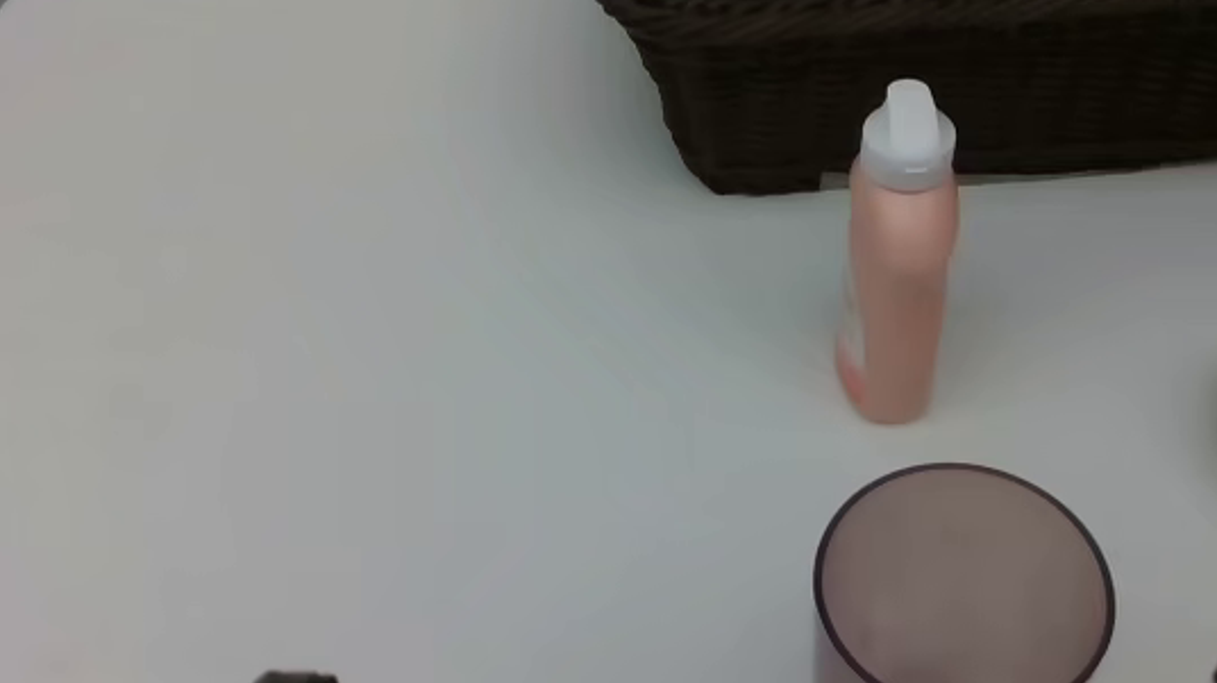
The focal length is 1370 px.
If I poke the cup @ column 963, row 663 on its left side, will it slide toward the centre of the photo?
no
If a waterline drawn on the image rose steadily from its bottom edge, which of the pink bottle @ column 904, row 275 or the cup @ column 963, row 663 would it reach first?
the cup
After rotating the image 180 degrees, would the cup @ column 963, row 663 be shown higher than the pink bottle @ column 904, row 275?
yes
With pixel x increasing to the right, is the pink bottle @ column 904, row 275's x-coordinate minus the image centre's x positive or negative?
positive
